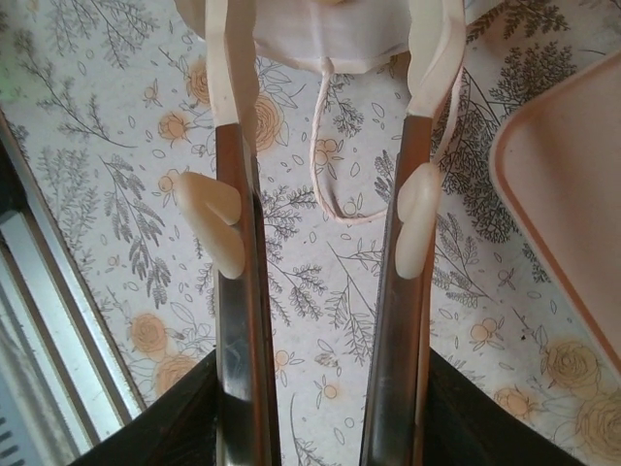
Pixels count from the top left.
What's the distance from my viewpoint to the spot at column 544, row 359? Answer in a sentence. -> The distance between the lens and the spot at column 544, row 359 is 21.5cm.
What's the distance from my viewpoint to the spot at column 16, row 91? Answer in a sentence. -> The distance between the lens and the spot at column 16, row 91 is 27.4cm.
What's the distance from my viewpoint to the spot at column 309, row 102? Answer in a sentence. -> The distance between the lens and the spot at column 309, row 102 is 23.7cm.
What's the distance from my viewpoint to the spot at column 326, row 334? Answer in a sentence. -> The distance between the lens and the spot at column 326, row 334 is 23.7cm.
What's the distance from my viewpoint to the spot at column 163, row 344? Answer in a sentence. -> The distance between the lens and the spot at column 163, row 344 is 25.7cm.
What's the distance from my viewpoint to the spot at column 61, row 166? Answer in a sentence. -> The distance between the lens and the spot at column 61, row 166 is 26.9cm.
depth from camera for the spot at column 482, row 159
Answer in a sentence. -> In camera coordinates, the spot at column 482, row 159 has a depth of 21.9cm.
